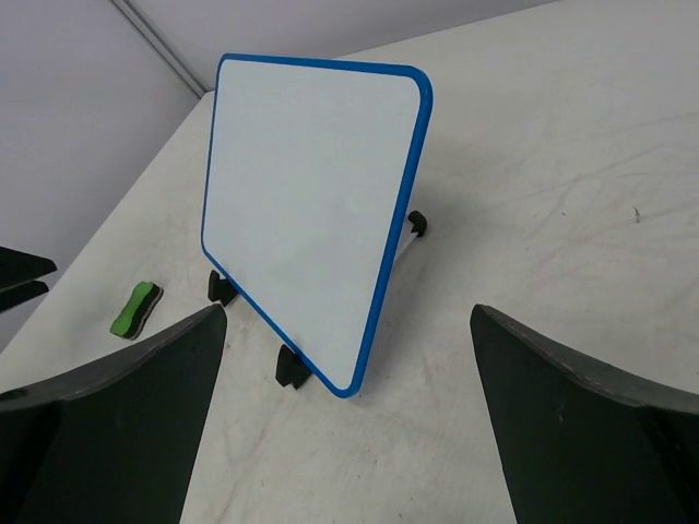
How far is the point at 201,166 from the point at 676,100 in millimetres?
614

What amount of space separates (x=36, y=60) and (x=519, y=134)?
0.79 meters

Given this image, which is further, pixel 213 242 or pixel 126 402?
pixel 213 242

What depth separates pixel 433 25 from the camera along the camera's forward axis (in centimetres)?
54.2

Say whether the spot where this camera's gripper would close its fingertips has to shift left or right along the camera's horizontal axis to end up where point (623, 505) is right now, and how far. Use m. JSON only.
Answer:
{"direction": "right", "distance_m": 0.047}

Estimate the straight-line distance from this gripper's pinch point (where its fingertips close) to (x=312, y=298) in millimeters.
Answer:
164

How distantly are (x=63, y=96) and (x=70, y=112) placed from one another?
2.7cm

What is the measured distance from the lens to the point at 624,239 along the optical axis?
0.892 ft

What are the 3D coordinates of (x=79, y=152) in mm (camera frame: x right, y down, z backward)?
(-495, -211, -769)

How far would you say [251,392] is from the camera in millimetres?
360

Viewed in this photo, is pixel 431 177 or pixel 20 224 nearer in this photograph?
pixel 431 177

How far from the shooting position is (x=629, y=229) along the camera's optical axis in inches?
10.78

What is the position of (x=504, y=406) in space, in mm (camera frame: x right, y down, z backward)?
(43, 39, -120)

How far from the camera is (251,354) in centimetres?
38.6

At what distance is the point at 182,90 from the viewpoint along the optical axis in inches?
35.38

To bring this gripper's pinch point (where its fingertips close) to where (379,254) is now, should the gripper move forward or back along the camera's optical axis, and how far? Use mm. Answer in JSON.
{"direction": "forward", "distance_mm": 109}

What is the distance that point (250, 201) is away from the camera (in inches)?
14.71

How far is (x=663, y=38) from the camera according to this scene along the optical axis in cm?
34.9

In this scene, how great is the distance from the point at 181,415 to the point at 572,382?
3.72 inches

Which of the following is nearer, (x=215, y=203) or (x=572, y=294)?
(x=572, y=294)

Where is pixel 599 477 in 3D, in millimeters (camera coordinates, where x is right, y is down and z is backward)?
(44, 37, -74)

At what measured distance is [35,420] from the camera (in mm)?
61

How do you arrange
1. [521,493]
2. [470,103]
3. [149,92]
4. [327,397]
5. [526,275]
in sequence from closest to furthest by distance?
[521,493], [526,275], [327,397], [470,103], [149,92]

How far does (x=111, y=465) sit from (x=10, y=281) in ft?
1.37

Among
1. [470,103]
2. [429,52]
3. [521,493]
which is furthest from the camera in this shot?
[429,52]

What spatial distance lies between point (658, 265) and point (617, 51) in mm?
224

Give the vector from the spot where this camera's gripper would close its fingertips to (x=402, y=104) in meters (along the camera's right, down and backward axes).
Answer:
(0.030, -0.109, -0.089)
